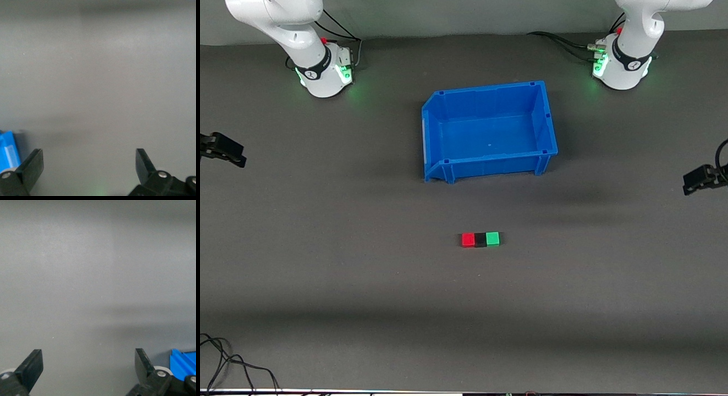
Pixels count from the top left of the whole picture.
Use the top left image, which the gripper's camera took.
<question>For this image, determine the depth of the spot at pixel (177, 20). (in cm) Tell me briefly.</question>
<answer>Depth: 54.3 cm.</answer>
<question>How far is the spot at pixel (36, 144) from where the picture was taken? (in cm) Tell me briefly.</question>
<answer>About 62.6 cm.</answer>
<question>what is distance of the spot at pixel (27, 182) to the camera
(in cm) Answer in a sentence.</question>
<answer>It's 11.9 cm away.</answer>
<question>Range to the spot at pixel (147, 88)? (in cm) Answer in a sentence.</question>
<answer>It's about 58.6 cm away.</answer>
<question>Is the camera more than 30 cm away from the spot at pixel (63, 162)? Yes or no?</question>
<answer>Yes</answer>
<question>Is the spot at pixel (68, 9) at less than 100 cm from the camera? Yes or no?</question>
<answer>Yes</answer>
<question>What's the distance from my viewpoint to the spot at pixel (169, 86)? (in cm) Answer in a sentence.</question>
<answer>The spot at pixel (169, 86) sits about 58.6 cm away.</answer>
